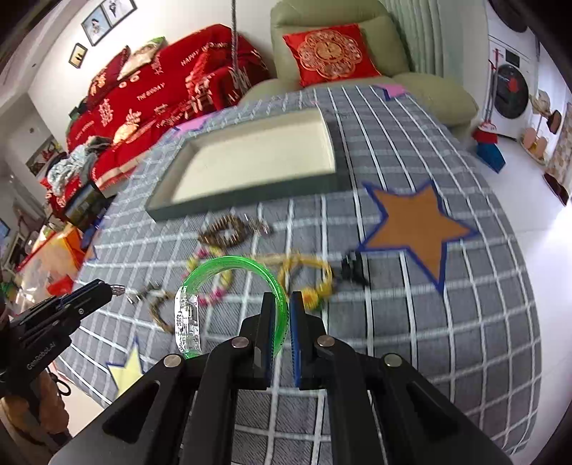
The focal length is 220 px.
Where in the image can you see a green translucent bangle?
(229, 267)

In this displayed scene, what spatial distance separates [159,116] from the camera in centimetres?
115.4

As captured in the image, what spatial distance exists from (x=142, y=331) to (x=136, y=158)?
1353 millimetres

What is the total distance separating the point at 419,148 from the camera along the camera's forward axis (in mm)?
274

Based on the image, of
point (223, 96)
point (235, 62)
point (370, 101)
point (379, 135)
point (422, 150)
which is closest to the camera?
point (422, 150)

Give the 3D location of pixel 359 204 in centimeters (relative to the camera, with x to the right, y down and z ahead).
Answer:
(9.2, -4.7, 24.0)

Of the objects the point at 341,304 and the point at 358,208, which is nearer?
the point at 341,304

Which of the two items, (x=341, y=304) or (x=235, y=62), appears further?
(x=235, y=62)

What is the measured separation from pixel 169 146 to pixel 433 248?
637 mm

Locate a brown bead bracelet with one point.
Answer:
[223,233]

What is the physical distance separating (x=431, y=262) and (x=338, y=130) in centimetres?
27.6

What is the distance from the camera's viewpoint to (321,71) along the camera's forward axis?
2.576 feet

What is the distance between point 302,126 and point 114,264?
1.402ft

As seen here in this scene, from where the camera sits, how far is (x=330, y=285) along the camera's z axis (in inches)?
7.40

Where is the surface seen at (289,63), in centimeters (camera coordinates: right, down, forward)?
(4.9, -96.9, 88.3)

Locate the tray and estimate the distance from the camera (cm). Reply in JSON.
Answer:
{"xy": [250, 195], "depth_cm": 26.7}

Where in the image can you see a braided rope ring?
(157, 308)

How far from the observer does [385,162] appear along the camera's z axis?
270 mm

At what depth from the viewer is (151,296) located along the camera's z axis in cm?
24.3

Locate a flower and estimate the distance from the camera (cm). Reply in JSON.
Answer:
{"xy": [309, 279], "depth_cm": 20.6}

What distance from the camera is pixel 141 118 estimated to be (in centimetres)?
136.0

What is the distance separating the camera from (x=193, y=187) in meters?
0.343

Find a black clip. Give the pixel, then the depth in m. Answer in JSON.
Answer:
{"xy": [352, 268], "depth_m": 0.190}
